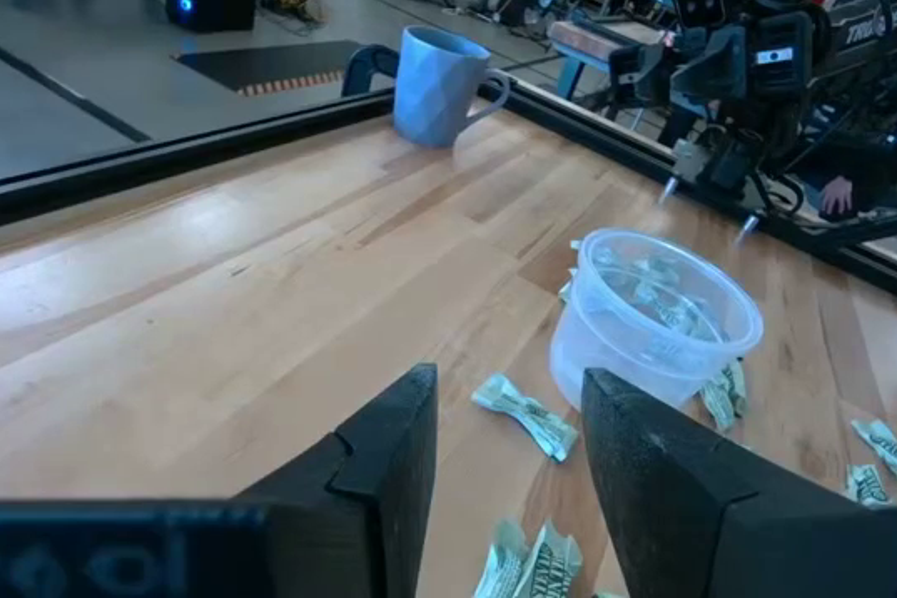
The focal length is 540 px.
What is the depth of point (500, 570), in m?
0.230
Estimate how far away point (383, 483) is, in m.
0.064
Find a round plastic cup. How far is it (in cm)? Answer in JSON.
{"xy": [674, 296], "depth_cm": 34.5}
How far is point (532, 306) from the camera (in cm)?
39.5
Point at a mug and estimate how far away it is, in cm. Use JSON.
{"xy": [443, 70], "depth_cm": 51.6}
